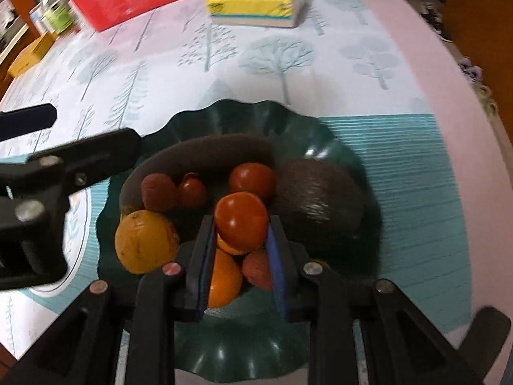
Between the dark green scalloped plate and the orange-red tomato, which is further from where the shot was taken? The dark green scalloped plate.
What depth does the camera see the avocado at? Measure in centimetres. 14.1 cm.
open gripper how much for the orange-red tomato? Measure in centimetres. 2.4 cm.
